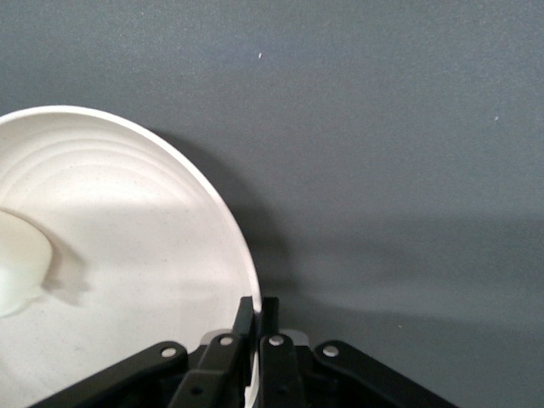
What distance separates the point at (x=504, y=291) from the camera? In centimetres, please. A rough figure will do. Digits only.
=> 16
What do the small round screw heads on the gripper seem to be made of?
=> They seem to be made of metal.
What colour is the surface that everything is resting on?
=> The surface is dark grey.
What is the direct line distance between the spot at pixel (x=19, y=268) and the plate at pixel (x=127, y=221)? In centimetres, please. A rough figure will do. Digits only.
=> 6
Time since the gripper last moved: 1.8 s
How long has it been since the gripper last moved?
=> 1.8 seconds
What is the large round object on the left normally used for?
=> It is normally used for holding or serving food.
